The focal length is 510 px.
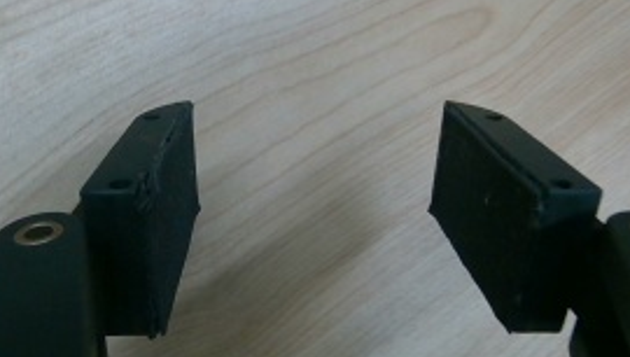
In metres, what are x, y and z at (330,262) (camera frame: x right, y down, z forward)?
(0.003, 0.019, 0.117)

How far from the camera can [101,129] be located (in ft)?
0.36

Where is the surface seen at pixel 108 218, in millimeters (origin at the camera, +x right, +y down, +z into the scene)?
(-30, 6, 71)

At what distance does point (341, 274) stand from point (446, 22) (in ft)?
0.25

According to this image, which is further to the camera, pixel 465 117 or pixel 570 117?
pixel 570 117

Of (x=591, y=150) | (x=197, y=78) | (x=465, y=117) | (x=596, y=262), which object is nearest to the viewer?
(x=596, y=262)

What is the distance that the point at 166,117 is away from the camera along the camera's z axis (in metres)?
0.09

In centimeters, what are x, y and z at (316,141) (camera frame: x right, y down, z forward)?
(0.0, -0.9, 12.2)

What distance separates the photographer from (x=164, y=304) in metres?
0.08

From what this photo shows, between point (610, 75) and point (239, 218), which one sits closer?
point (239, 218)

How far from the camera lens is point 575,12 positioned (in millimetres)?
152

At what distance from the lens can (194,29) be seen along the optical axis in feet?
0.39

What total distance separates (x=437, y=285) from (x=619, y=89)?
0.08 meters

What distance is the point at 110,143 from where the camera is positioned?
110mm

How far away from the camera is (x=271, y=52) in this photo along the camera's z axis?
0.12 meters

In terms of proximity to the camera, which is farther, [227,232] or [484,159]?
[227,232]

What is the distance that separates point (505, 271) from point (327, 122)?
0.185ft

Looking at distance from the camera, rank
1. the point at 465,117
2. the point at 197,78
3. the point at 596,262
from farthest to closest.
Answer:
the point at 197,78, the point at 465,117, the point at 596,262

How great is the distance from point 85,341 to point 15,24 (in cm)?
8.8

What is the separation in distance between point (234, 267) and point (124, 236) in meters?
0.04

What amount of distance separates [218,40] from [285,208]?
4.4cm

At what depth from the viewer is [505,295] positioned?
85 mm

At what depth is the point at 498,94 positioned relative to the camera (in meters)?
0.14
